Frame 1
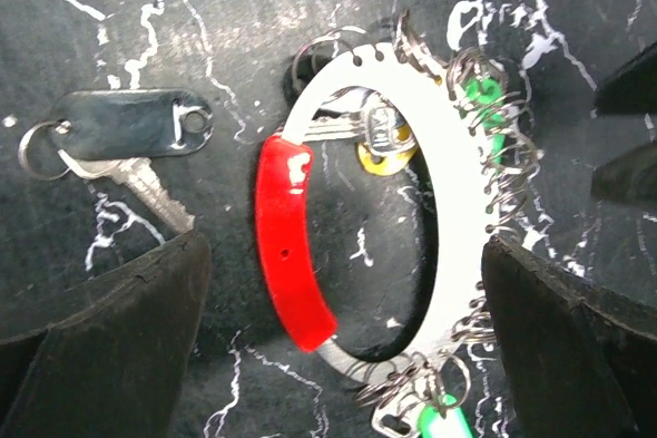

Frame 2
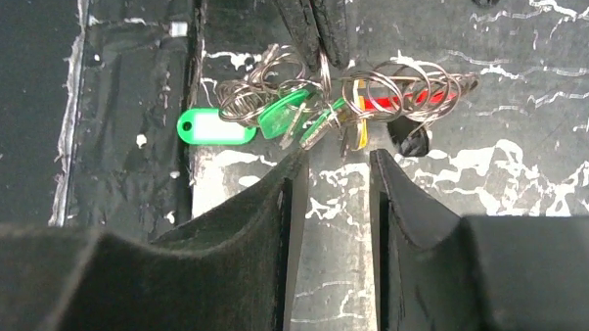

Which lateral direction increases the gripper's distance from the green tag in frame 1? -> left
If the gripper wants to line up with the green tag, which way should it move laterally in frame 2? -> left
